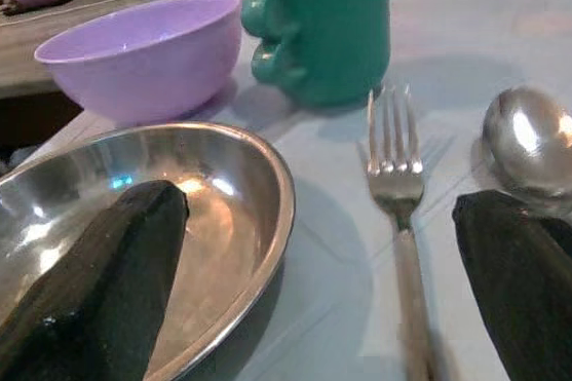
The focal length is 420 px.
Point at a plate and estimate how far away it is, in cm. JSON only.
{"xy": [22, 222], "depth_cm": 19.8}
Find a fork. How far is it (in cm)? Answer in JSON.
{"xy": [396, 184], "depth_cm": 17.7}
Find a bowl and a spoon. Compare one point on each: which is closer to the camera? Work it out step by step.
Bowl: at (143, 64), depth ≈ 23.2 cm
Spoon: at (538, 153), depth ≈ 16.0 cm
Depths: 16.0 < 23.2
Closer: spoon
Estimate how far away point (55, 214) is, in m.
0.205
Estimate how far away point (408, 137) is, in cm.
20.1
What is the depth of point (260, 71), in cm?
21.8
